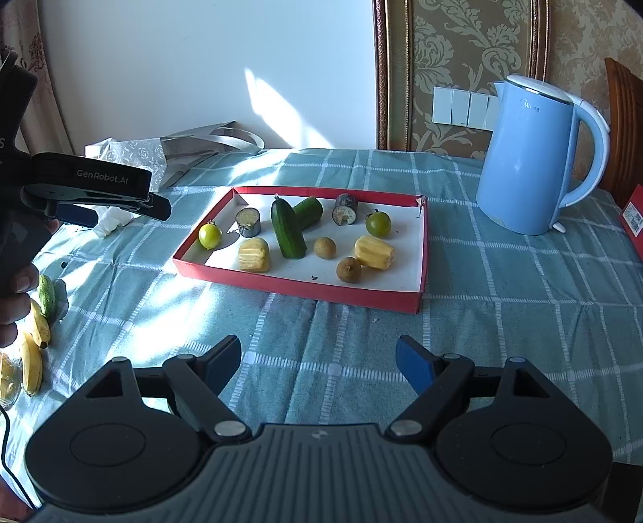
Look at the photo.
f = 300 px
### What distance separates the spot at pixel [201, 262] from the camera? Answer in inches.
About 16 inches.

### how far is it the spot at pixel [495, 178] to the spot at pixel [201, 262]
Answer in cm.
About 46 centimetres.

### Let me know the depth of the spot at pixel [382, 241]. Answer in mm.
About 361 millimetres.

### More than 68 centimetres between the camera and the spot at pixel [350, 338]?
No.

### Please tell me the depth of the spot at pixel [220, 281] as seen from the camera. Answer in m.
About 0.36 metres.

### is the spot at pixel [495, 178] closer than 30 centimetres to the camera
No.

